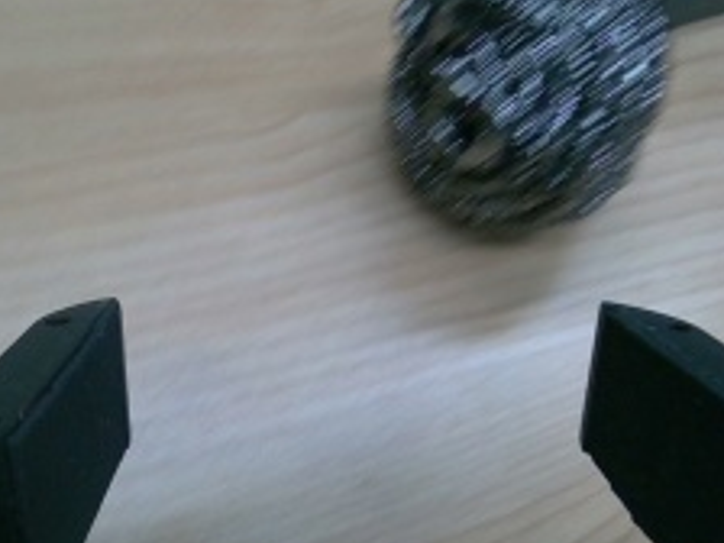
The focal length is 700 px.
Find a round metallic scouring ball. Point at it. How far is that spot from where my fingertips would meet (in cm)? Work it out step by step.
Where the fingertips would meet: at (350, 354), depth ≈ 11.4 cm
Round metallic scouring ball: at (534, 27), depth ≈ 12.8 cm
Ahead = object depth - fingertip depth = 12.8 - 11.4 = 1.4 cm
Right of the fingertips ≈ 3.5 cm
Down from the fingertips ≈ -5.9 cm
Total distance = √(ahead² + right² + down²) = √(1.4² + 3.5² + (-5.9)²) = 7.0 cm
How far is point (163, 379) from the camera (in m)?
0.139
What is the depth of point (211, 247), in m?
0.157
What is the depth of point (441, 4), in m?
0.136
